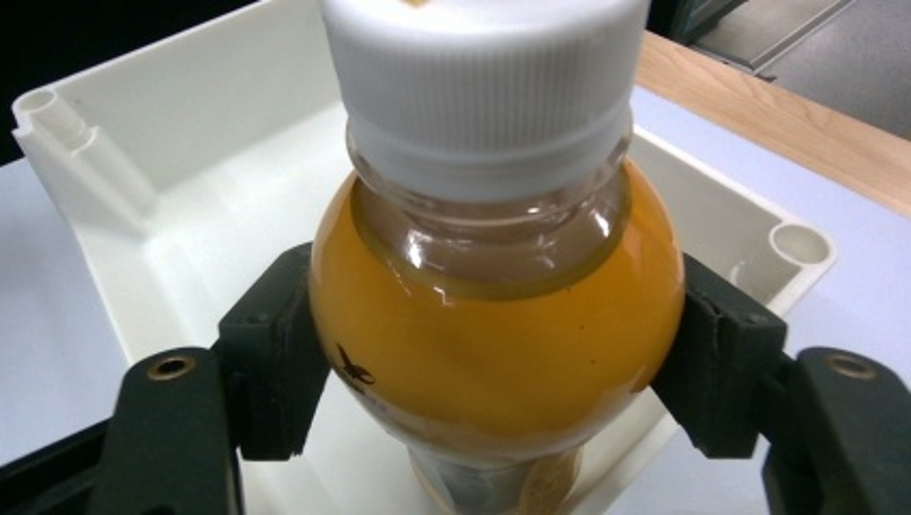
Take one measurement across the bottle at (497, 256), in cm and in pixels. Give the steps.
Real span ≈ 5.9 cm
Edges: (312, 256), (680, 256)
Span in pixels = 680 - 312 = 368 px
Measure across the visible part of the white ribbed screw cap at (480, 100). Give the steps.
Real span ≈ 3.4 cm
Edges: (344, 100), (628, 100)
Span in pixels = 628 - 344 = 284 px
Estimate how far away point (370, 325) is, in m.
0.067
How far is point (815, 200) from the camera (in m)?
0.257
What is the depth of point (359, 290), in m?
0.068
